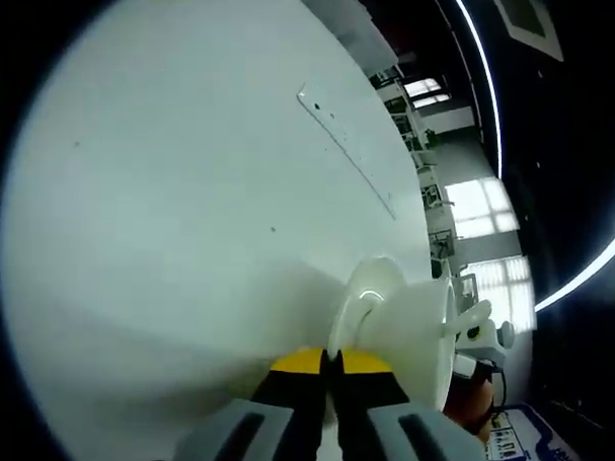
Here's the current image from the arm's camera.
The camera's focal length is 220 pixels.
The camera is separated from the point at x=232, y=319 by 107 millimeters.
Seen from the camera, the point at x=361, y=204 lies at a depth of 272 millimeters.
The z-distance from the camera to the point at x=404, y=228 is 437 millimeters.
